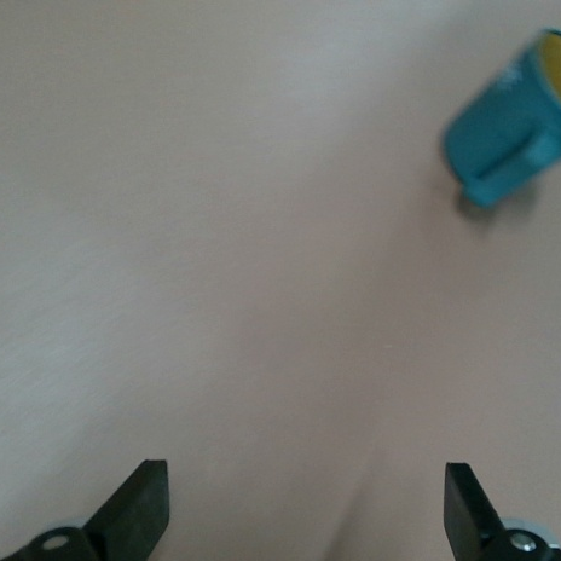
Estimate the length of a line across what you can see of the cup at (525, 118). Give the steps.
Physical span ≈ 7.1 cm
Opposite edges: (498, 77), (553, 162)
Apparent span = √((553 - 498)² + (162 - 77)²) = 101 px
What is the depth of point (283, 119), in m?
0.309
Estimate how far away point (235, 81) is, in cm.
30.1
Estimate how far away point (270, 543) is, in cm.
22.1
